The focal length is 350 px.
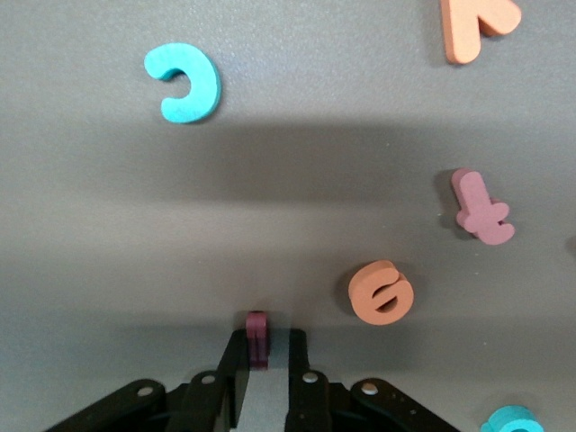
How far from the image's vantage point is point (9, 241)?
0.137 metres

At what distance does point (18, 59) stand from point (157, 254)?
0.264 feet

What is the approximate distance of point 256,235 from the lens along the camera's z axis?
0.455 feet

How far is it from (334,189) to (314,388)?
0.070 metres

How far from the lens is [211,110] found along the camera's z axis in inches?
4.62

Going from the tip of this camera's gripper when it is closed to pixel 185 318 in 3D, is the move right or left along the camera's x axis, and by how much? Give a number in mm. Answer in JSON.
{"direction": "left", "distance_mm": 35}

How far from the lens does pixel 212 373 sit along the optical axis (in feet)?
0.393

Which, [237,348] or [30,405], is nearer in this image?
[237,348]

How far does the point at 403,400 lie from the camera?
104mm

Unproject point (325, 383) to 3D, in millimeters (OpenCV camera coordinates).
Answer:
(11, 54, 115)

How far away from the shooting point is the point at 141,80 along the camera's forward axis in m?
0.119

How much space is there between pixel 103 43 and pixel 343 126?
85 mm

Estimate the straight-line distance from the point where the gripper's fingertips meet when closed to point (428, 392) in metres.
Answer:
0.081

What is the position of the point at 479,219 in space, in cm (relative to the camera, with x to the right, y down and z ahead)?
(7.1, 0.0, 13.1)

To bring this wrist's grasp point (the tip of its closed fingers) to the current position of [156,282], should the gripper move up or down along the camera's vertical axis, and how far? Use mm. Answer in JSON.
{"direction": "up", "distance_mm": 36}

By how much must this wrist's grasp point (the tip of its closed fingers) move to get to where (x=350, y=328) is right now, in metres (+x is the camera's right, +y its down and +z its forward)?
(0.037, -0.014, -0.009)

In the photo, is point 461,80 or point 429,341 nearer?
point 461,80

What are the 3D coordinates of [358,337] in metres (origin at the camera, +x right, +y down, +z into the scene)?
(0.031, 0.053, 0.157)

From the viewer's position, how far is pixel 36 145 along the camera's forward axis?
12.5cm

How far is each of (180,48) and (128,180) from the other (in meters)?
0.052

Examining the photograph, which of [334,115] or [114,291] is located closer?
[334,115]

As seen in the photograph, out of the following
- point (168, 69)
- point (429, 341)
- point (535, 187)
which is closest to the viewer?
point (168, 69)

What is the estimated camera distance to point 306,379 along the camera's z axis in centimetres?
11.7

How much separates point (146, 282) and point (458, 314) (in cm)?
13.6

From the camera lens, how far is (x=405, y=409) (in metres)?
0.100

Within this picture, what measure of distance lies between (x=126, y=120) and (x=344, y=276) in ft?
0.337

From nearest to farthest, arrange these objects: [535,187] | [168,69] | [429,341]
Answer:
[168,69] < [535,187] < [429,341]
